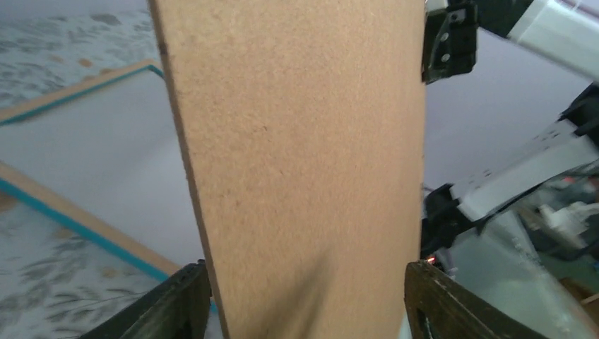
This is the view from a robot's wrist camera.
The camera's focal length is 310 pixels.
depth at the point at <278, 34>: 70 mm
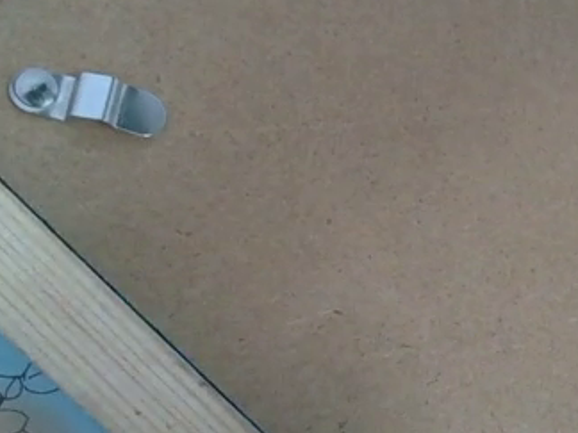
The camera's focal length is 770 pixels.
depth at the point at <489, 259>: 133 mm
